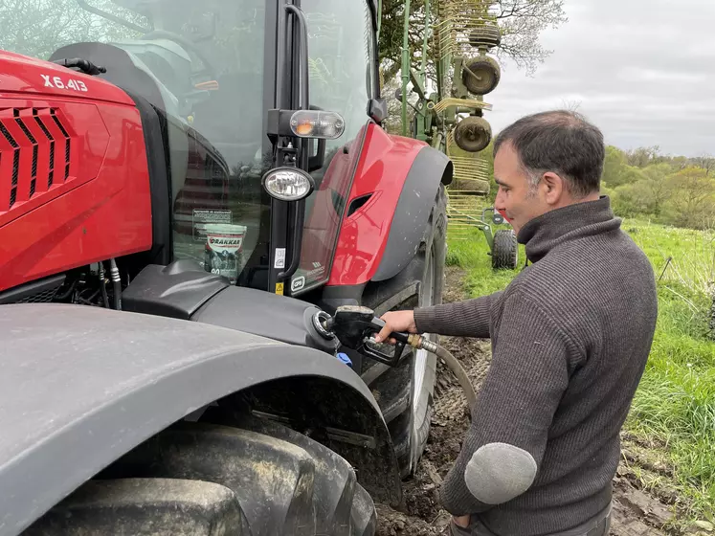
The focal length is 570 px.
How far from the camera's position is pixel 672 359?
3.95 meters

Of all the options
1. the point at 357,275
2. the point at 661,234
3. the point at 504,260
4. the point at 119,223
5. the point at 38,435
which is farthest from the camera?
the point at 661,234

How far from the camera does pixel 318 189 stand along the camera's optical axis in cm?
205

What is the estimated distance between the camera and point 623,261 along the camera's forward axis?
49.1 inches

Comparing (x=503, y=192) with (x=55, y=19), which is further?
(x=55, y=19)

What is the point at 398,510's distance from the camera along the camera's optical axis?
7.52 feet

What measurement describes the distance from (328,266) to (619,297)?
1.15 metres

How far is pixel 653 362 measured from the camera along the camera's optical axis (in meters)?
3.86

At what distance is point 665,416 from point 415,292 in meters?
1.85

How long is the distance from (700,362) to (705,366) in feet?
0.26

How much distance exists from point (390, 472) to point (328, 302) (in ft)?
2.25

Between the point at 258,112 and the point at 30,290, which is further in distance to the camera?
the point at 258,112

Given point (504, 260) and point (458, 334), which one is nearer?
point (458, 334)

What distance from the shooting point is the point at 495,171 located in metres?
1.35

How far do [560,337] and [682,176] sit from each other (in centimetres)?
1839

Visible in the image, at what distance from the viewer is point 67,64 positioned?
1.58 metres

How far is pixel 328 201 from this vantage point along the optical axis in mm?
2145

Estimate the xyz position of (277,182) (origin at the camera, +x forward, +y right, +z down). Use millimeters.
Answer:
(1638, -231, -246)

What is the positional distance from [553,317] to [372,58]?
6.69ft

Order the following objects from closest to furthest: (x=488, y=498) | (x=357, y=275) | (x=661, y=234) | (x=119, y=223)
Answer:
(x=488, y=498), (x=119, y=223), (x=357, y=275), (x=661, y=234)

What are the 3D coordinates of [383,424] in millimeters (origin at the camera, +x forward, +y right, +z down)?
(1403, 64, 385)

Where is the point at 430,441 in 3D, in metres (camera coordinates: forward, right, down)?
(2.88, 0.37, 0.88)

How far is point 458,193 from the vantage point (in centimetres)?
683
